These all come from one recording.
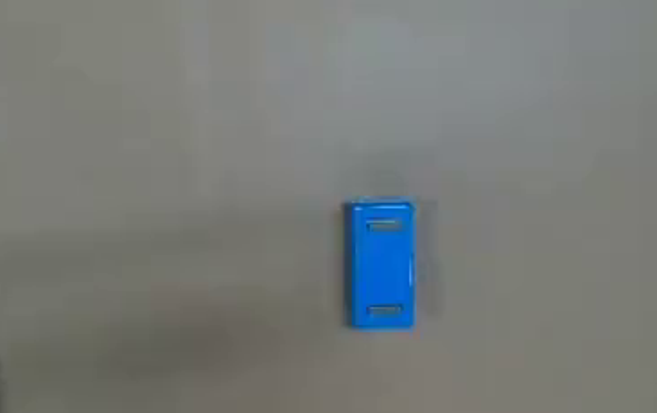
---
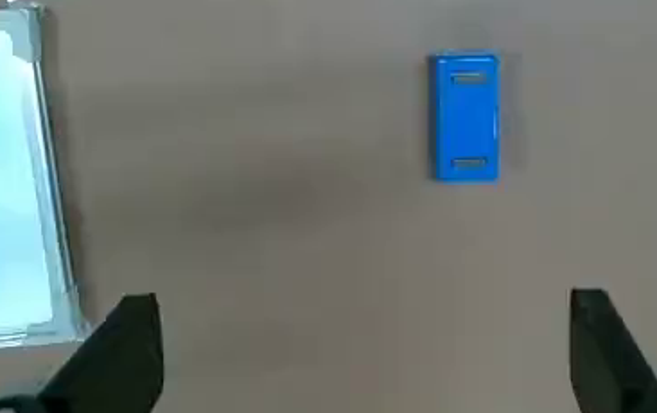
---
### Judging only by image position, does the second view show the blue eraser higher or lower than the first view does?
Higher

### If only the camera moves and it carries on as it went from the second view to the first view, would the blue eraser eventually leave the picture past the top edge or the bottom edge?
The bottom edge

